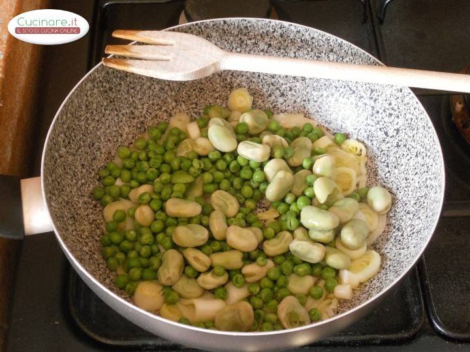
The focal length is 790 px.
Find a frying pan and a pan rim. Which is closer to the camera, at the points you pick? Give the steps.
Frying pan: at (318, 100), depth: about 65.0 cm
Pan rim: at (252, 333), depth: about 47.8 cm
Depths: 47.8 < 65.0
Answer: pan rim
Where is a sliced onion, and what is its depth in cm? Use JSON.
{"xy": [378, 229], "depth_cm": 59.7}
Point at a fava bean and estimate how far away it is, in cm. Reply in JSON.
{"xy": [235, 317], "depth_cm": 53.4}
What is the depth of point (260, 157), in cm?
60.1
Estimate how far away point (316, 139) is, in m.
0.64
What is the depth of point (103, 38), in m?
0.70
